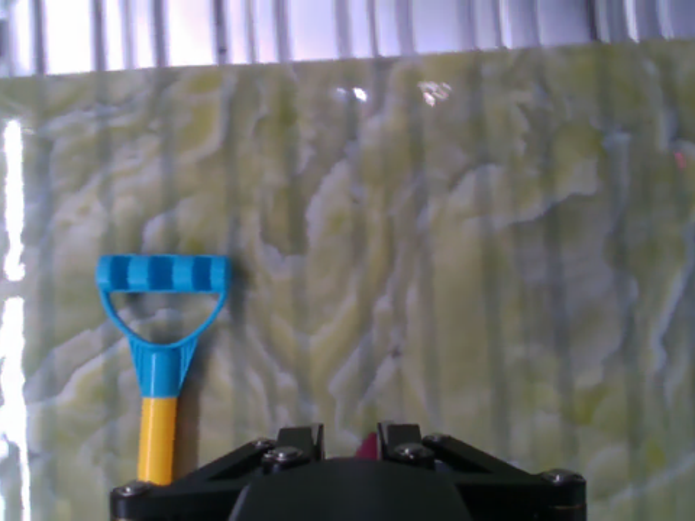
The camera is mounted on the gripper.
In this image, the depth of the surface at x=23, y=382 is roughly 40 cm.
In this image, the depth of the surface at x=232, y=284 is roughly 40 cm.
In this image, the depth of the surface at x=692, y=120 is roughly 41 cm.
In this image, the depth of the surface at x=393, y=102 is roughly 41 cm.
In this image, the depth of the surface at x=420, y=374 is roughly 40 cm.
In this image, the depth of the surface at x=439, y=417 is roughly 40 cm.
